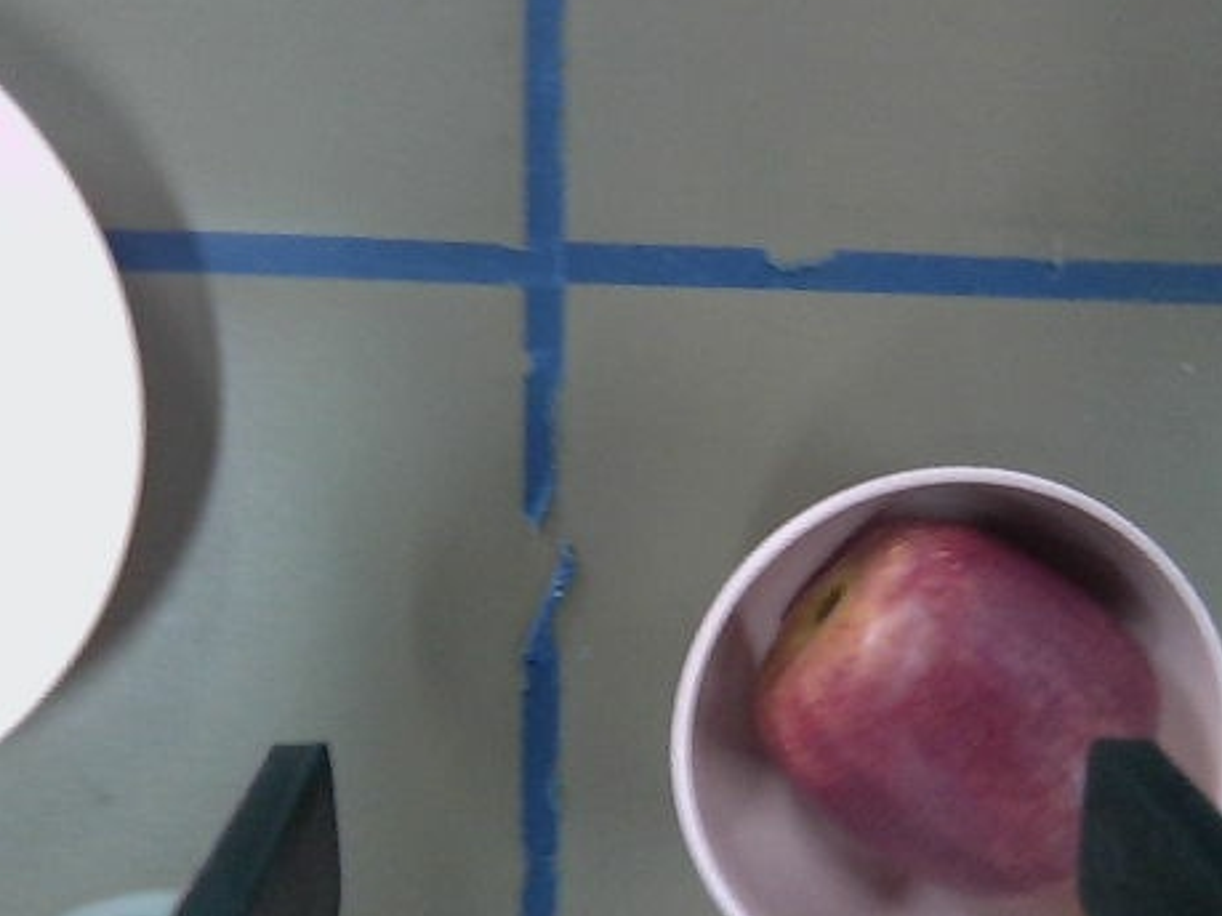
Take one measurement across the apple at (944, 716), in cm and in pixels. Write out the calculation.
Physical size ≈ 7.3 cm
Edge pixels: (868, 850), (1035, 559)
Size in pixels = √((1035 − 868)² + (850 − 559)²) = 336 px
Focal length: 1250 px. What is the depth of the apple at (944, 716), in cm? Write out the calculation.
Distance = focal length × physical size ÷ size in pixels = 1250 × 7.3 ÷ 336 = 27.2 cm
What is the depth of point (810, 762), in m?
0.264
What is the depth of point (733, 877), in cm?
26.3
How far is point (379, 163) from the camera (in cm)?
29.8
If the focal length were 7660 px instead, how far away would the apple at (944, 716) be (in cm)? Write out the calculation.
Distance = focal length × physical size ÷ size in pixels = 7660 × 7.3 ÷ 336 = 166.4 cm
